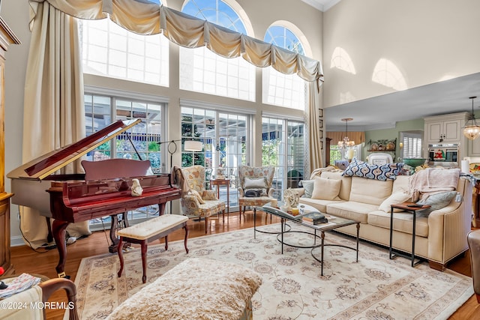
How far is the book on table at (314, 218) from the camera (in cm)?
239.8
